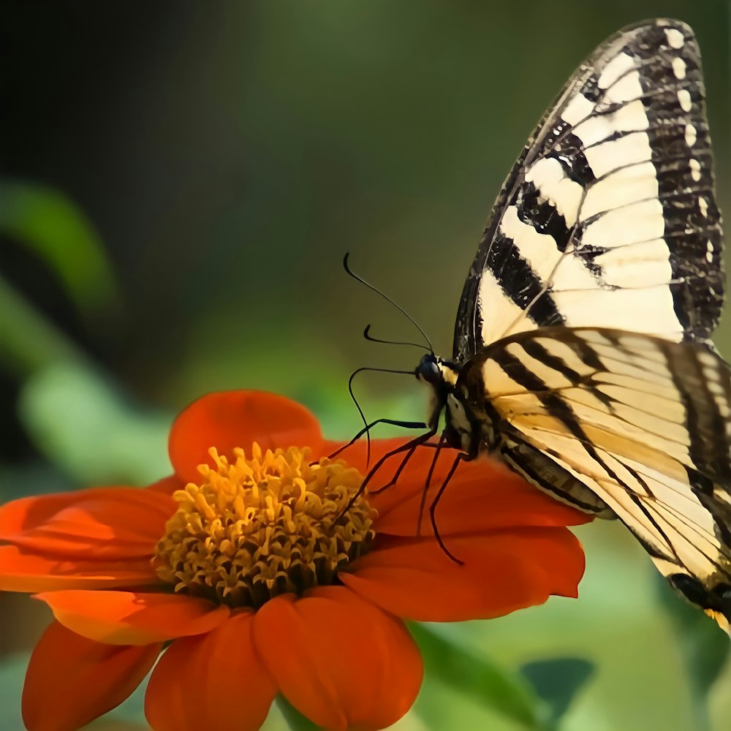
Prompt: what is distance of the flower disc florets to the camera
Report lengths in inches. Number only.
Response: 5.3

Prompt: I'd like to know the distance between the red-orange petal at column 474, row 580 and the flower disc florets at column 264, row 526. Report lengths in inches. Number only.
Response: 1.0

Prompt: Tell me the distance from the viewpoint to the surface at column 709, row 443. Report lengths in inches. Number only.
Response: 5.0

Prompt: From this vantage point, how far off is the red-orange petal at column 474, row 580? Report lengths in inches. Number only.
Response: 5.0

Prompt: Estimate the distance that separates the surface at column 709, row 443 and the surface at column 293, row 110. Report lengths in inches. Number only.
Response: 3.8

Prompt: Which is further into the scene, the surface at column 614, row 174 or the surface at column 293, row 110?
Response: surface at column 293, row 110

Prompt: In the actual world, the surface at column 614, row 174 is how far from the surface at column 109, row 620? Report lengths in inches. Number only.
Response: 3.6

